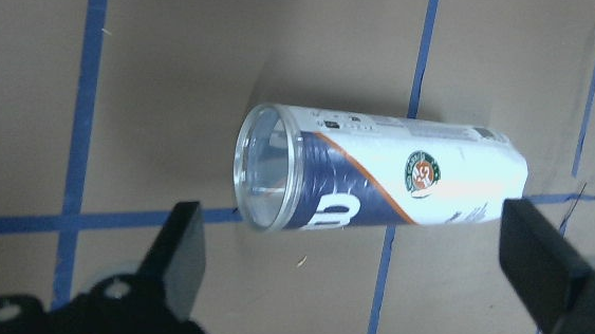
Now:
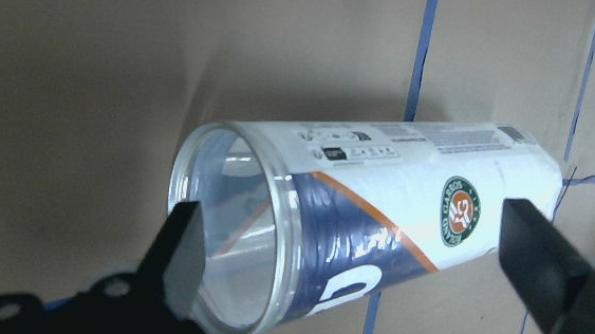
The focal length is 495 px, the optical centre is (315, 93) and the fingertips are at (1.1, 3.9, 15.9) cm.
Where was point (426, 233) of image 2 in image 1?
[394, 184]
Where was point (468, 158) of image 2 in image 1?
[435, 141]
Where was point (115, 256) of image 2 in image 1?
[201, 188]
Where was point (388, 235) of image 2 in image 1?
[364, 179]
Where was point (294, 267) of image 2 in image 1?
[298, 187]
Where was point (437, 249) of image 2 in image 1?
[403, 198]
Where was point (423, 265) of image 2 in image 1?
[393, 208]
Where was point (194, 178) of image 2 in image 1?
[252, 141]
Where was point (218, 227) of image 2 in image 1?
[265, 175]
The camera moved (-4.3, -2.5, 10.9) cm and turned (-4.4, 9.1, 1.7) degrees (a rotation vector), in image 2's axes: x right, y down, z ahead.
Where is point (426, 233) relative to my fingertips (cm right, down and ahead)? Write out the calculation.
Match in image 1: (394, 184)
Lens distortion: small
Corrected for the turn = (394, 184) rotated by (4.4, -9.1, -1.7) degrees = (316, 143)
Parallax in x = 316 - 426 = -110 px
Pixels from centre = 316 - 315 = 1 px
Depth = (focal length · move right - pixels from centre · move ahead) / parallax = (495 · (-4.3) - 1 · 10.9) / (-110) = (-2128.5 - 10.9) / (-110) = -2139.4 / (-110) = 19.4 cm
Right of the camera = (x - centre x) · depth / focal length = (426 - 315) · 19.4 / 495 = 4.4 cm
Down from the camera = (y - centre y) · depth / focal length = (233 - 93) · 19.4 / 495 = 5.5 cm
Offset = (right, down, depth) - fingertips = (4.4, 5.5, 19.4) - (1.1, 3.9, 15.9) = (3.3, 1.6, 3.5) cm
Would closing now pinch that exact spot? no
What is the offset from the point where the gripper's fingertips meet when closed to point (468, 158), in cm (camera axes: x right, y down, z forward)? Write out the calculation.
Match in image 1: (435, 141)
Lens distortion: small
Corrected for the turn = (435, 141) rotated by (4.4, -9.1, -1.7) degrees = (355, 100)
Parallax in x = 355 - 468 = -113 px
Pixels from centre = 355 - 315 = 40 px
Depth = (focal length · move right - pixels from centre · move ahead) / parallax = (495 · (-4.3) - 40 · 10.9) / (-113) = (-2128.5 - 436) / (-113) = -2564.5 / (-113) = 22.7 cm
Right of the camera = (x - centre x) · depth / focal length = (468 - 315) · 22.7 / 495 = 7.0 cm
Down from the camera = (y - centre y) · depth / focal length = (158 - 93) · 22.7 / 495 = 3.0 cm
Offset = (right, down, depth) - fingertips = (7.0, 3.0, 22.7) - (1.1, 3.9, 15.9) = (5.9, -0.9, 6.8) cm
Would closing now pinch that exact spot? no
